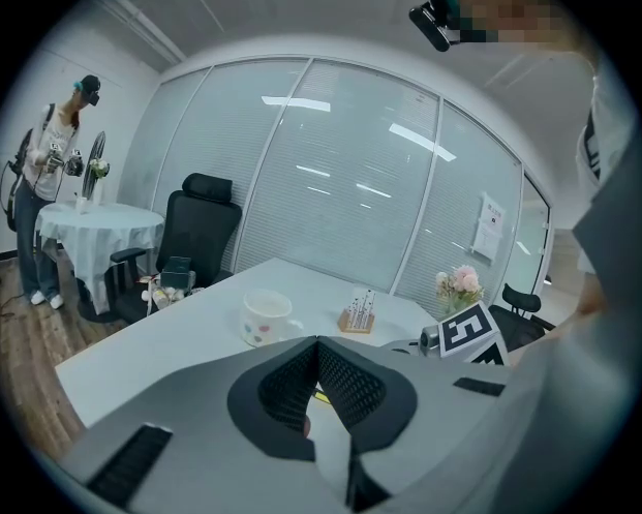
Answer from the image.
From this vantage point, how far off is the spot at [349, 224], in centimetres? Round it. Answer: about 95 centimetres
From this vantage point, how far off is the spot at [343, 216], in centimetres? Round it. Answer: about 95 centimetres
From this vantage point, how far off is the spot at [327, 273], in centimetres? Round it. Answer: about 101 centimetres
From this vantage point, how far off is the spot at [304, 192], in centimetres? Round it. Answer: about 94 centimetres
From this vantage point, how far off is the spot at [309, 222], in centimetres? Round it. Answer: about 97 centimetres
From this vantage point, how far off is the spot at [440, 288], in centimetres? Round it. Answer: about 42 centimetres
